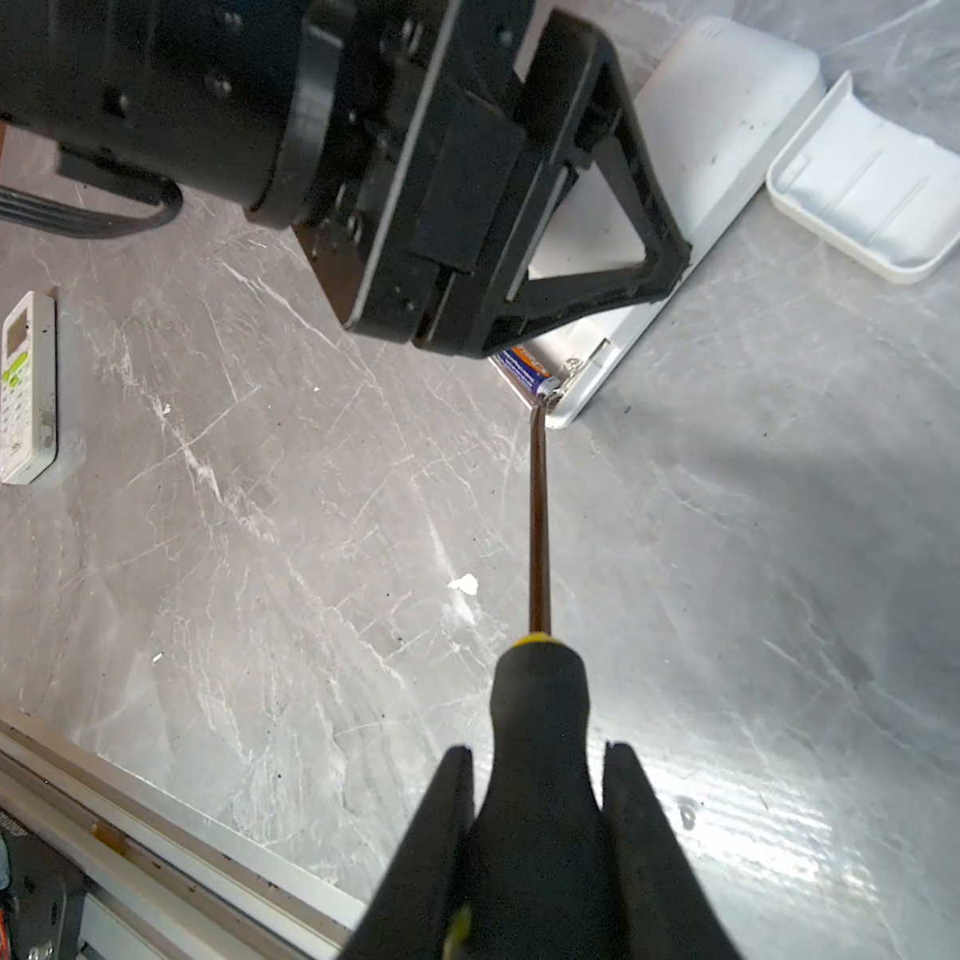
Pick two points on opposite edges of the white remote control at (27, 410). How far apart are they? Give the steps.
Physical size ≈ 14.7 cm
Edge pixels: (27, 294), (27, 483)
Apparent size = 483 - 294 = 189 px
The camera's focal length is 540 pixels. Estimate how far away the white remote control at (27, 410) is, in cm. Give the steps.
Distance from the camera = focal length × physical size / apparent size = 540 × 14.7 / 189 = 42.0 cm
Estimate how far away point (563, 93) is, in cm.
10.1
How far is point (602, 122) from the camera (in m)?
0.112
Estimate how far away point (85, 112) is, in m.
0.088
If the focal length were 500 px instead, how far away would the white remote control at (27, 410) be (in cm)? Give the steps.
Distance from the camera = focal length × physical size / apparent size = 500 × 14.7 / 189 = 38.9 cm
